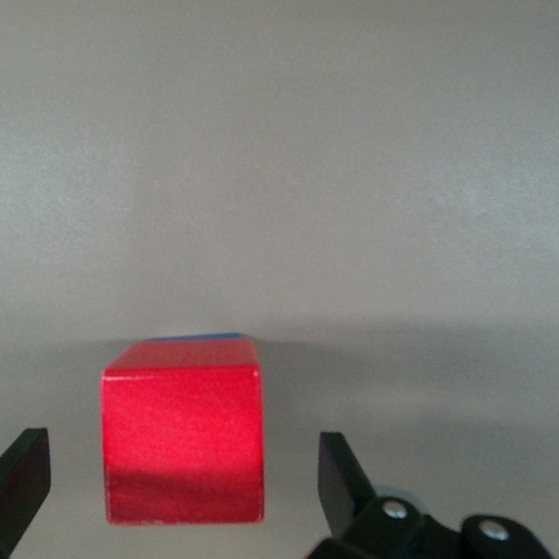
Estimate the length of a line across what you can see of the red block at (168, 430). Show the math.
Physical span: about 5.2 cm
Edge pixels: (102, 431), (262, 429)
Apparent span = sqrt((262 - 102)^2 + (431 - 429)^2) = 160 px
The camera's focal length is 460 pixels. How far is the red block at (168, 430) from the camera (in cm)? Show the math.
Depth = focal length * physical span / apparent span = 460 * 5.2 / 160 = 14.9 cm
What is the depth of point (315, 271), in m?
0.232
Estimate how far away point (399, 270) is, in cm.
23.1
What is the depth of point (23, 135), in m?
0.233
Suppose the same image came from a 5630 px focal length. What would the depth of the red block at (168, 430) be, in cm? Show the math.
Depth = focal length * physical span / apparent span = 5630 * 5.2 / 160 = 183.0 cm
